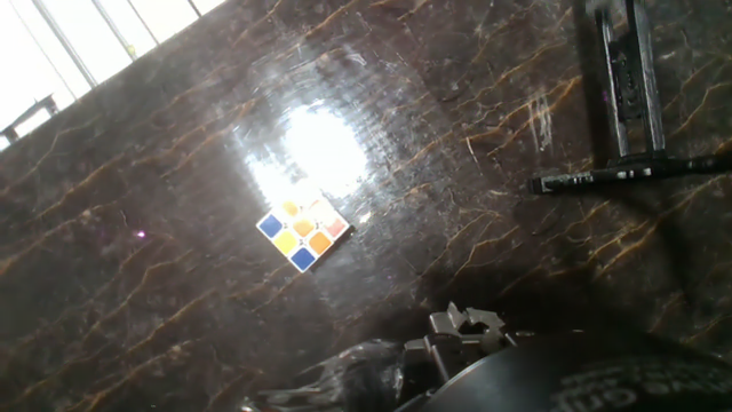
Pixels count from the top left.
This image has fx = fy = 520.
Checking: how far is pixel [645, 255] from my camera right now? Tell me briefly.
The scene depth at pixel [645, 255] is 18.8 in.
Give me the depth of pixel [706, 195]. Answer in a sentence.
In this image, the depth of pixel [706, 195] is roughly 18.8 in.
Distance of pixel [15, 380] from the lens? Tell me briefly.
Pixel [15, 380] is at a depth of 18.6 in.
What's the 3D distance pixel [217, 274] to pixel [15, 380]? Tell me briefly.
The distance separating pixel [217, 274] and pixel [15, 380] is roughly 8.2 in.
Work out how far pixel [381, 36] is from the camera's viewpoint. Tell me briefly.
Pixel [381, 36] has a depth from the camera of 18.6 in.
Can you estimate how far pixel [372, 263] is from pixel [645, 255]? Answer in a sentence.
The segment joining pixel [645, 255] and pixel [372, 263] has a length of 9.9 in.
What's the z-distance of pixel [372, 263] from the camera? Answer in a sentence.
In this image, the depth of pixel [372, 263] is roughly 18.7 in.
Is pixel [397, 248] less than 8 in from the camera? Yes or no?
no
